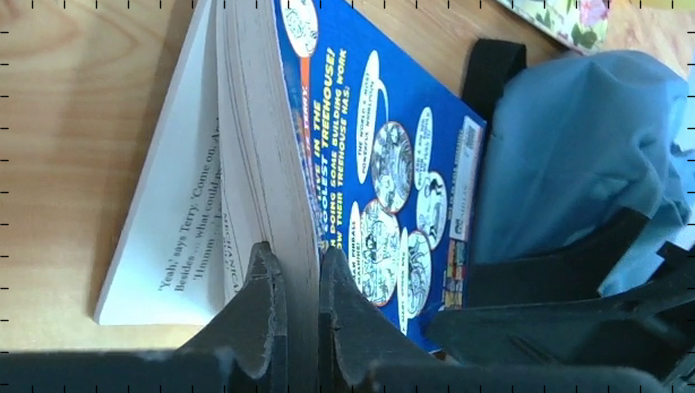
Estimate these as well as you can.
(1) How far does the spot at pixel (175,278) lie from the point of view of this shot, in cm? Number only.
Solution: 17.1
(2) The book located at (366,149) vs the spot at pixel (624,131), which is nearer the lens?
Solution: book located at (366,149)
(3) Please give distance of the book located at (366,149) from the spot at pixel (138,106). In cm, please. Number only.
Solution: 8.5
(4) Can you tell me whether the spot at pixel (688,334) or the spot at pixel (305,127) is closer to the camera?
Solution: spot at pixel (305,127)
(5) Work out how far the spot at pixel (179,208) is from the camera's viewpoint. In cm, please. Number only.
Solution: 16.3
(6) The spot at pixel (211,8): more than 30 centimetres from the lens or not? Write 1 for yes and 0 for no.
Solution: 0
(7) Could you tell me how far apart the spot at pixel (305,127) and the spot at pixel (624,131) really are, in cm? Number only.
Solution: 21.0
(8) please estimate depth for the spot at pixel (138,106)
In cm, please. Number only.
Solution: 16.2
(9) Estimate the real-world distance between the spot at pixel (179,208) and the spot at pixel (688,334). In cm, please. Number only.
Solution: 19.4
